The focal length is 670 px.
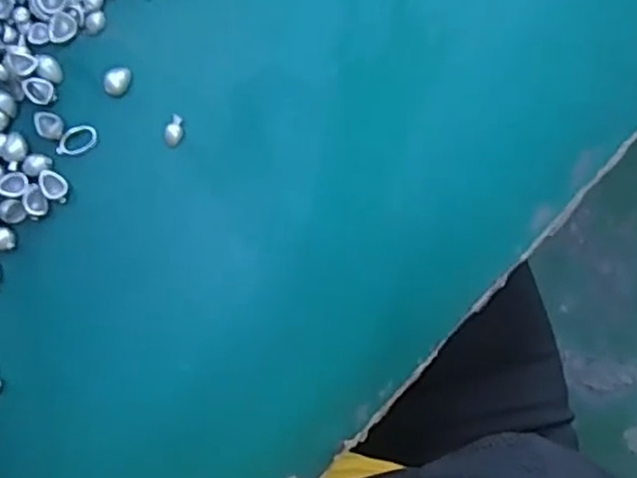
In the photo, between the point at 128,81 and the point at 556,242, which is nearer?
the point at 128,81

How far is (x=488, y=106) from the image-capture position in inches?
10.64

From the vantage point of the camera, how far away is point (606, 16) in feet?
0.890

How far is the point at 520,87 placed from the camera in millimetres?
270

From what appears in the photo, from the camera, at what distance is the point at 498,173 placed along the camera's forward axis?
272 mm

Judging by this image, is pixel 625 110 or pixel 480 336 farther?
pixel 480 336

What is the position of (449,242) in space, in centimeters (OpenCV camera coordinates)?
(5.3, 0.2, 27.3)

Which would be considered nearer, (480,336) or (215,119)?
(215,119)

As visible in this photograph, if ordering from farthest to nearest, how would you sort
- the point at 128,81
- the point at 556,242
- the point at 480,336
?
the point at 556,242 > the point at 480,336 > the point at 128,81

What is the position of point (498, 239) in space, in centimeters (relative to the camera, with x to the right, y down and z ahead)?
(7.3, 0.0, 27.2)

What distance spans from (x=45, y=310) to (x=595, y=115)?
0.771ft

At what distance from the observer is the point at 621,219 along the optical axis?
39.30 inches

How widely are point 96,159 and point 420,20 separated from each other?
0.142 m

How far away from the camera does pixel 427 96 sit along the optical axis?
10.66 inches

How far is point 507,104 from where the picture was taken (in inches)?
10.65

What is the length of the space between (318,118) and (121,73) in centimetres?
8.1

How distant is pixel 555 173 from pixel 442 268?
0.059 meters

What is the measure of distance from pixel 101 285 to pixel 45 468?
0.262 feet

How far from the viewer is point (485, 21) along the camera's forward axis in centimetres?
27.0

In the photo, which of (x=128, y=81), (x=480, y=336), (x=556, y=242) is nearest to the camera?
(x=128, y=81)

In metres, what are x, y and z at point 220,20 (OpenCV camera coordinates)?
(-0.040, -0.088, 0.267)

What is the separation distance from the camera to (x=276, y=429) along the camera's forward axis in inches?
10.58

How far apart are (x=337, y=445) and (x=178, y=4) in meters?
0.190
